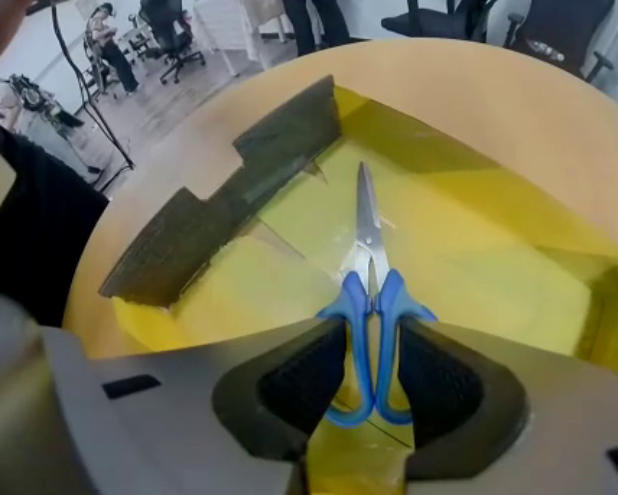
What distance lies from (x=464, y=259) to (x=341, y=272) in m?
0.079

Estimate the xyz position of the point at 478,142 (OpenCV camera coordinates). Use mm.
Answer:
(139, -87, 132)

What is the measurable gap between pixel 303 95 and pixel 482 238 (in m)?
0.152

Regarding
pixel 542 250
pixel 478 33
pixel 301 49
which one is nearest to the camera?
pixel 542 250

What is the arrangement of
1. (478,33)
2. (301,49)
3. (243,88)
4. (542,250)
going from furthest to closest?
(301,49)
(478,33)
(243,88)
(542,250)

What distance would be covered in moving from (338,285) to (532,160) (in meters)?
0.191

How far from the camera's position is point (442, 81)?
0.543 feet

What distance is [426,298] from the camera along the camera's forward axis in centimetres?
11.4

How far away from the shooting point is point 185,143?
227 mm

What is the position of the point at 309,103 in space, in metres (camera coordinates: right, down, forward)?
(-0.004, -0.097, 0.131)

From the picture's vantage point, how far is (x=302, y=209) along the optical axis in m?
0.157

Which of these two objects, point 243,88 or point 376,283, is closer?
point 376,283

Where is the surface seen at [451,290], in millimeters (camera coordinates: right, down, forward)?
(81, 28, 110)

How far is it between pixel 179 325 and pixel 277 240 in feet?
0.333

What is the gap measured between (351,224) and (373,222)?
1.5 cm

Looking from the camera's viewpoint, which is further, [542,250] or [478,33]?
[478,33]

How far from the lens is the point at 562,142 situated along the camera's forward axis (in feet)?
0.338

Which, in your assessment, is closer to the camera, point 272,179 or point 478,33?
point 272,179

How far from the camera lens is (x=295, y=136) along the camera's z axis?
14.4 centimetres

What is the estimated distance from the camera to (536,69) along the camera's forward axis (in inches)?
5.39

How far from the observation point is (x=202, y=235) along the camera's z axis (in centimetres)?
15.4

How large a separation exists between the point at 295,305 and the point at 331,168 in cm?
10.1

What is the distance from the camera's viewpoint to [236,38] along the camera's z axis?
1.387 meters
